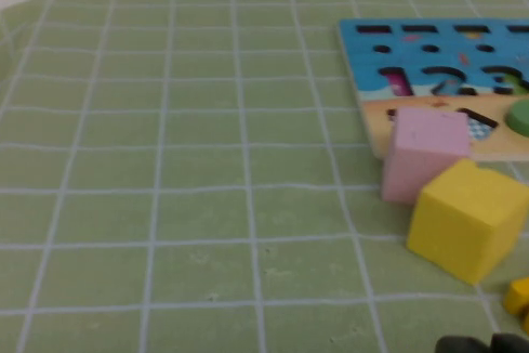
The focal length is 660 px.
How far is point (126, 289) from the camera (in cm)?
29.2
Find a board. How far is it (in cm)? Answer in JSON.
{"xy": [472, 66], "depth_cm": 45.5}
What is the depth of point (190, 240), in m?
0.32
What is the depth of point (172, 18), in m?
0.53
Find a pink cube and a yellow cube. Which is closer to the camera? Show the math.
Pink cube: at (431, 140), depth: about 32.3 cm
Yellow cube: at (472, 210), depth: about 28.3 cm
Depths: 28.3 < 32.3
Answer: yellow cube
